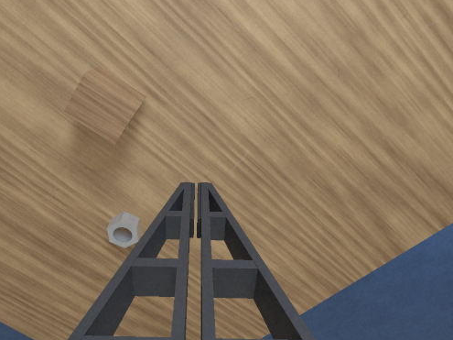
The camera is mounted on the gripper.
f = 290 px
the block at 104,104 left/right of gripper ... left
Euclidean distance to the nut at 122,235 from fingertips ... 0.18 meters
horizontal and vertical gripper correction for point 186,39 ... left by 0.01 meters / up by 0.04 meters
